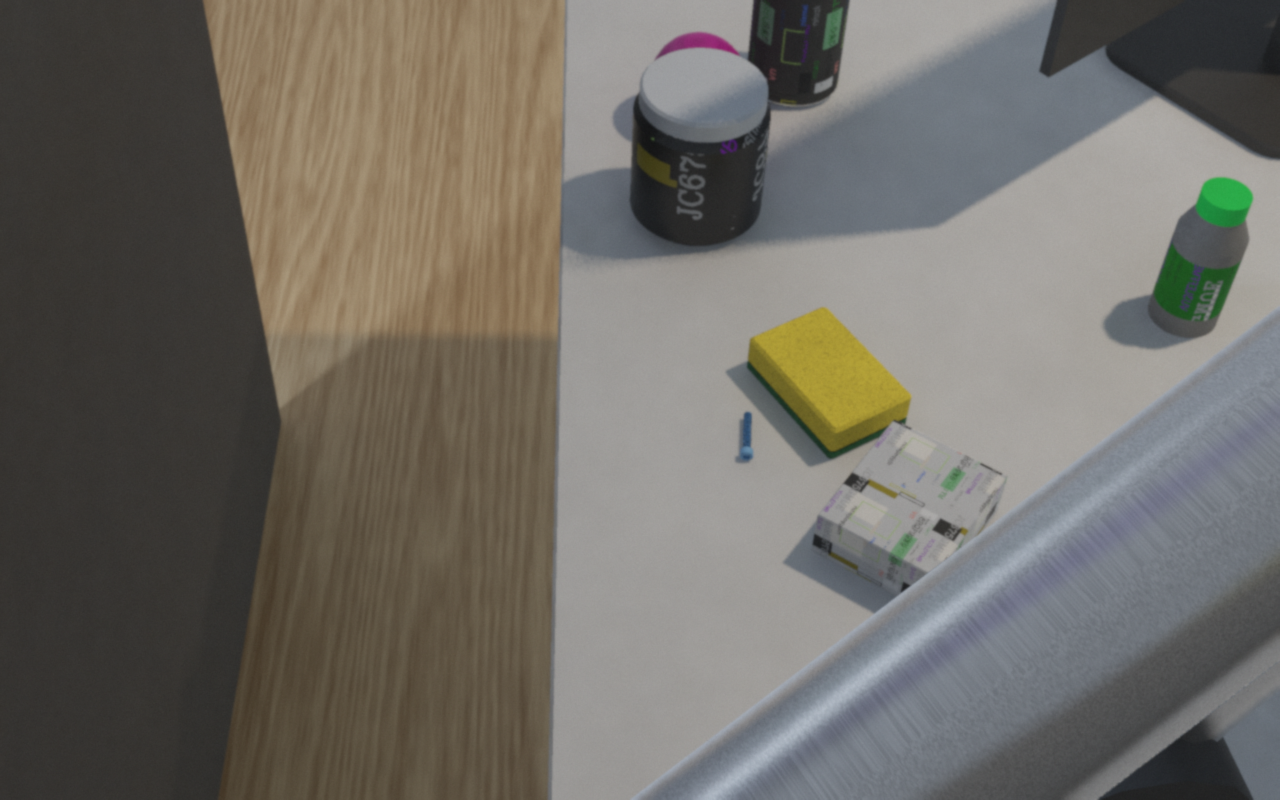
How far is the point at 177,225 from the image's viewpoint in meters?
1.423

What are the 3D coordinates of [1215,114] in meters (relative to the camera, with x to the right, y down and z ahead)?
(0.406, -0.201, 1.196)

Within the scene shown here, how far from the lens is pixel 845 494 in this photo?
0.922 metres

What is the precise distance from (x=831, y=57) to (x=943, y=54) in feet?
0.390

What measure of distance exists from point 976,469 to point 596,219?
32.0 centimetres

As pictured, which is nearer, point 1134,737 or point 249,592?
point 1134,737

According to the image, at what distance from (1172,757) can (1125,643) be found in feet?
0.494

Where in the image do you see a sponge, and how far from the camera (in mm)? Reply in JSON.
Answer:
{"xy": [827, 381], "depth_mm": 987}

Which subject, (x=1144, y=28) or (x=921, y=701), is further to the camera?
(x=1144, y=28)

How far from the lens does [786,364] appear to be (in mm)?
995

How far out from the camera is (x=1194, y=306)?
1038mm

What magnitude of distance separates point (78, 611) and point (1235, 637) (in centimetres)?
87.5

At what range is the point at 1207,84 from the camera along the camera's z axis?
1219 mm

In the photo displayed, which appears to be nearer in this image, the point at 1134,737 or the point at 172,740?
the point at 1134,737

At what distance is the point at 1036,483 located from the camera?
0.974 m

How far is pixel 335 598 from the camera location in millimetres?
1765

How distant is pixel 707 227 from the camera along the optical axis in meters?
1.081

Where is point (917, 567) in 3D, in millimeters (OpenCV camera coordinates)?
(146, 88, 890)

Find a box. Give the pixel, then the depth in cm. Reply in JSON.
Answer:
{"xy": [906, 509], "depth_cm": 91.6}
